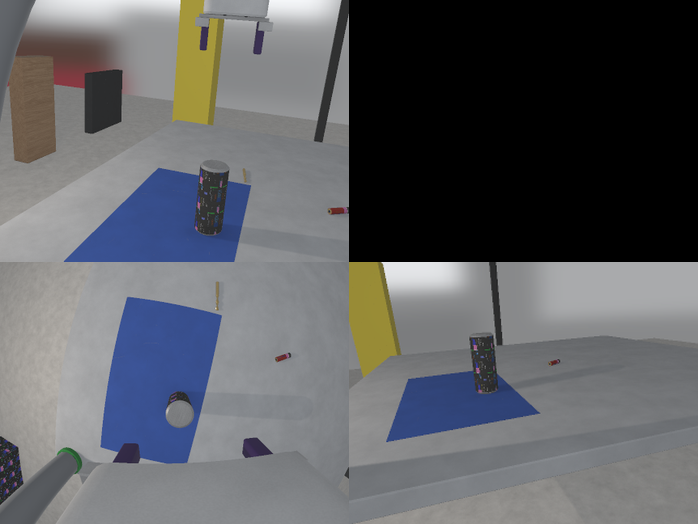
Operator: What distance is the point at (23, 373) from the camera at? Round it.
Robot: 112 centimetres.
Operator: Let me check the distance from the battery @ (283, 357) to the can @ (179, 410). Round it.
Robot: 33 centimetres.
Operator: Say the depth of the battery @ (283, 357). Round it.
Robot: 43 centimetres.
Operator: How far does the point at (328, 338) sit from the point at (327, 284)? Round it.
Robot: 21 centimetres.
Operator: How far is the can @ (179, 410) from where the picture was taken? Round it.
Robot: 33 centimetres.
